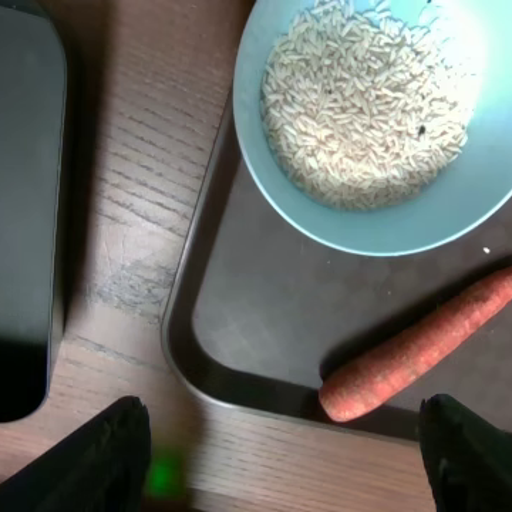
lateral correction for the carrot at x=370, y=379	right
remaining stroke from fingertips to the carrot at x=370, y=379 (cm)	11.9
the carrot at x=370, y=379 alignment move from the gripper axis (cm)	4.7 to the right, 9.2 down
